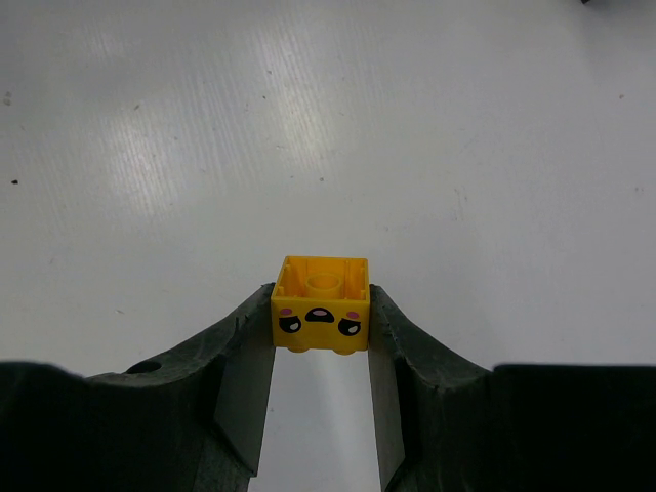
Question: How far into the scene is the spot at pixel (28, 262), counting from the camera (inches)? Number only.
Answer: 11.1

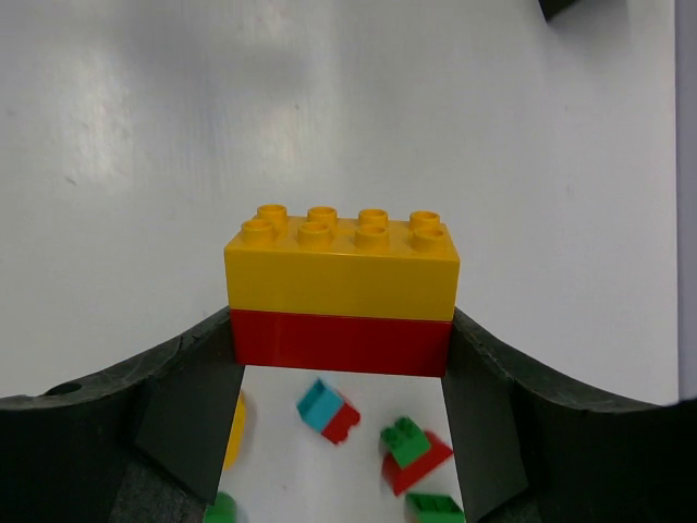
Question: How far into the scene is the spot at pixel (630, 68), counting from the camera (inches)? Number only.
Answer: 17.5

